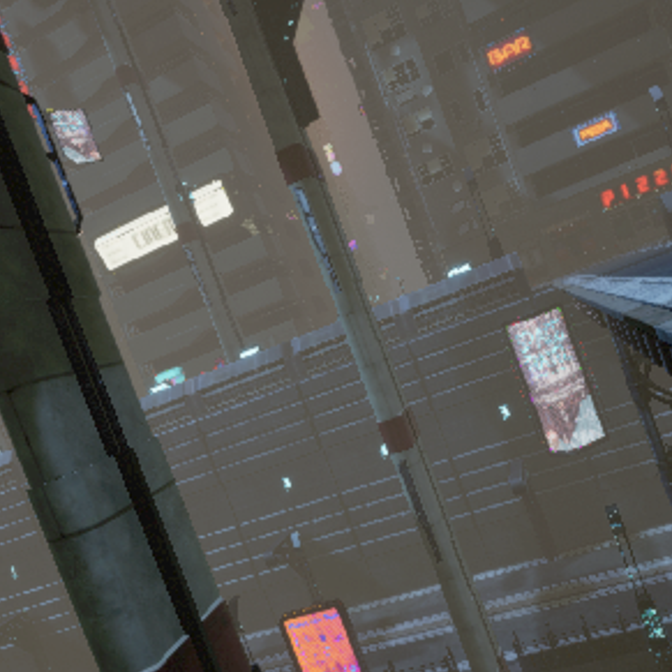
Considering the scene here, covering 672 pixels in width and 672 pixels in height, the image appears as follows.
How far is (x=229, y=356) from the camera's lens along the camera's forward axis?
40.8m

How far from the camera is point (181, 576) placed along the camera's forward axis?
9.04 m

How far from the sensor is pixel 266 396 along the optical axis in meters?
37.6

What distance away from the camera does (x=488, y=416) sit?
115 ft

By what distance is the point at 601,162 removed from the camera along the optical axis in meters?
42.3

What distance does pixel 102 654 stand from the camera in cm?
813

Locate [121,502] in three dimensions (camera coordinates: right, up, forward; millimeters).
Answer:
(-2584, -2027, 8700)

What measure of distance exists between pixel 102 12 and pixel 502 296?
86.4ft

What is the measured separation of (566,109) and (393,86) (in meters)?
10.3

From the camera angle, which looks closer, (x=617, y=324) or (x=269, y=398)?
(x=617, y=324)

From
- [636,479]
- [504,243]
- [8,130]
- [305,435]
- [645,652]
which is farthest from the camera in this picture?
[504,243]

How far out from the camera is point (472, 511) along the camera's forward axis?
35830 mm

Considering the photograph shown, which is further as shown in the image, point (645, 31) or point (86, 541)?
point (645, 31)

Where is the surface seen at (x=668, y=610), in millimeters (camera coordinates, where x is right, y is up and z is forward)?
(11805, -9846, 25729)

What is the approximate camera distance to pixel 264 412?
3773cm

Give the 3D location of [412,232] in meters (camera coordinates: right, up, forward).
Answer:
(4.81, 6.38, 47.76)

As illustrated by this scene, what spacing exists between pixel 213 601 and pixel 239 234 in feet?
140

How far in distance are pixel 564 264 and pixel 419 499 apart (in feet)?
89.3

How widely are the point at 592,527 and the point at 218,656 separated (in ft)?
94.7

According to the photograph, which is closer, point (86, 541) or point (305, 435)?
point (86, 541)

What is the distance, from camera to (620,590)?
94.0ft

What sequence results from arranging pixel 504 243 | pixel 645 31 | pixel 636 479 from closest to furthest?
pixel 636 479 < pixel 645 31 < pixel 504 243

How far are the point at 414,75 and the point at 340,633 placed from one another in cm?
3215
